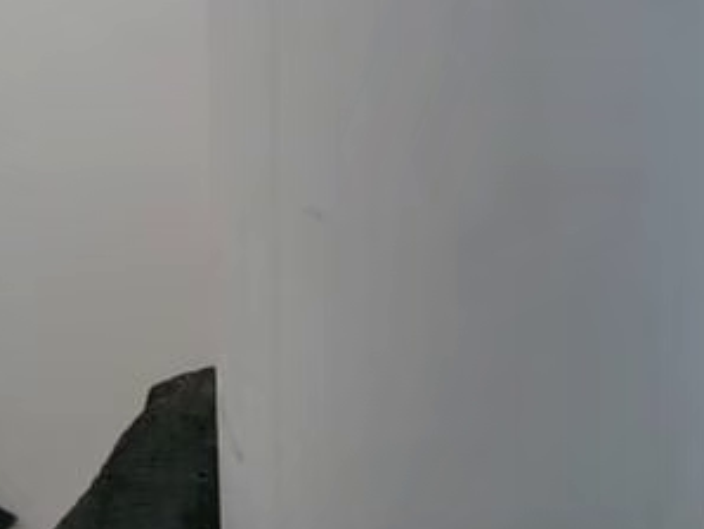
The distance between the camera and the surface at (376, 62) comes out to 56 mm.
Taking depth into account, the surface at (504, 523) and the tube @ (494, 341) are 11 mm apart.
The range from the camera to the surface at (176, 518) is 65 mm.
Relative to the camera, the tube @ (494, 341) sits at a depth of 55 mm.
The surface at (355, 291) and the surface at (471, 121) sit about 12 mm from each other.
From the lens, the surface at (504, 523) is about 56 mm away.
